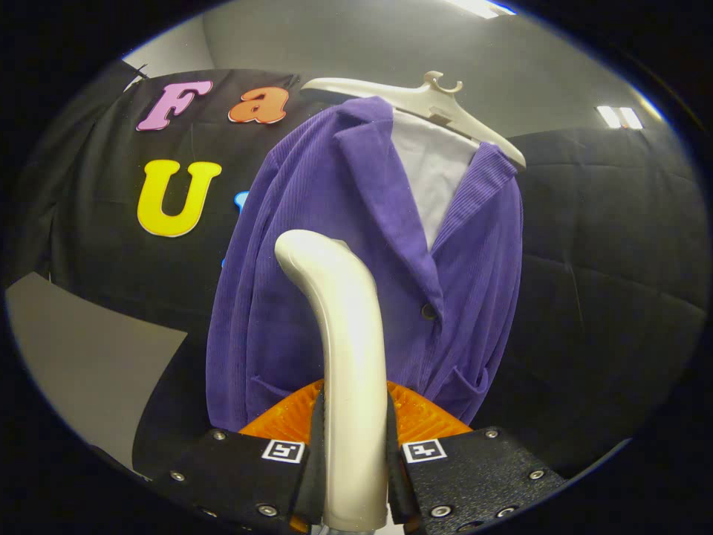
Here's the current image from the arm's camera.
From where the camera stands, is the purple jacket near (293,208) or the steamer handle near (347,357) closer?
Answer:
The steamer handle
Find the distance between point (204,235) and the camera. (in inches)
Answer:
27.3 inches
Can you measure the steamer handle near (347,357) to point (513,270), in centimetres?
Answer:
27.7 centimetres
